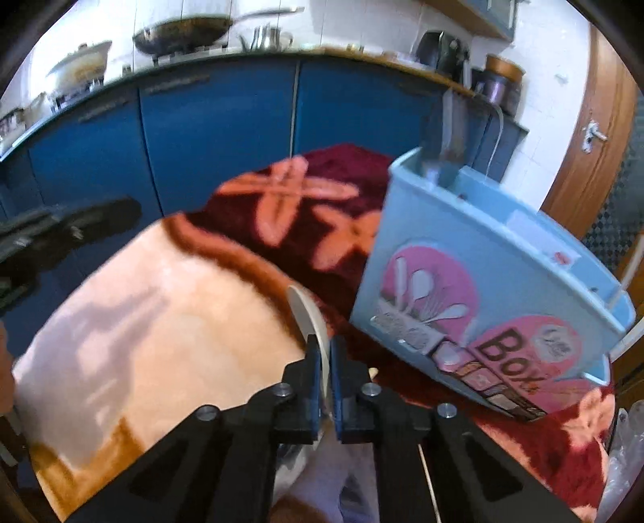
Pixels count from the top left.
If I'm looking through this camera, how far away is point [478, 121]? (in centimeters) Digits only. 70.1
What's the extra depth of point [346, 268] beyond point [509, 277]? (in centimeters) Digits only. 12.1
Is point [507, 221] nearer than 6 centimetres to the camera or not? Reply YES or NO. NO
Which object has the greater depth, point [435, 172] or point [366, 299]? point [366, 299]
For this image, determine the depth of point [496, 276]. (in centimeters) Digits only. 8.2
